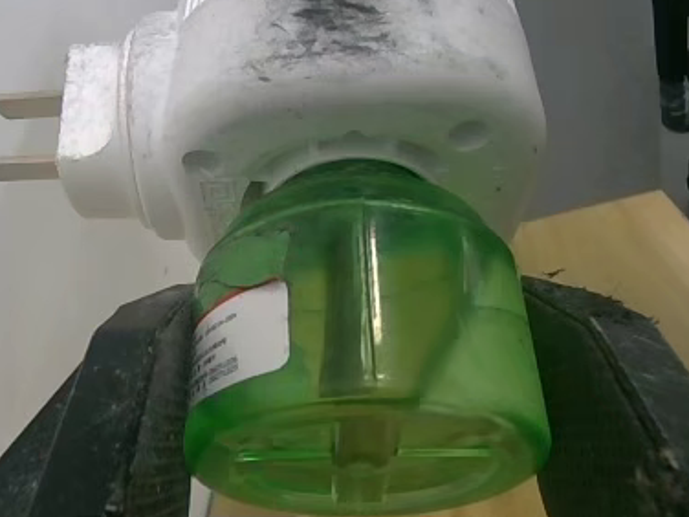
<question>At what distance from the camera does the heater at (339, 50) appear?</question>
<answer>8.7 cm</answer>
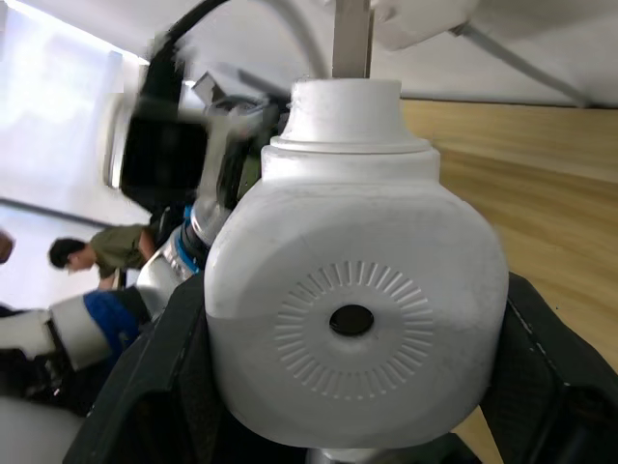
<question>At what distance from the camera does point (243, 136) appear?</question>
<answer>20.7 cm</answer>
